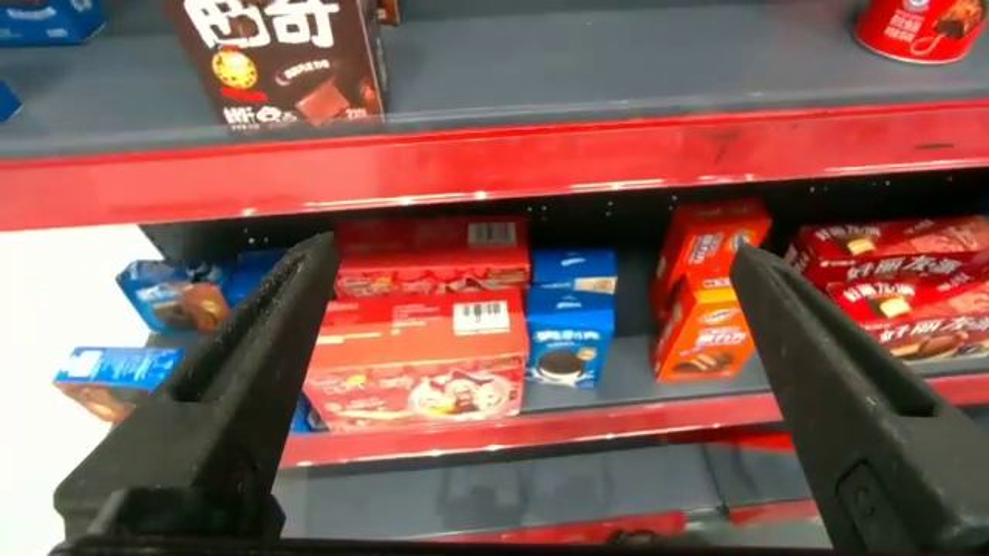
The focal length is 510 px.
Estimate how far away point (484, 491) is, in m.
0.974
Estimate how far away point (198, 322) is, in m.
0.656
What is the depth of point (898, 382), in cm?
8.5
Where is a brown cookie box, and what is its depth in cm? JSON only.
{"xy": [277, 56], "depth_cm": 25.2}
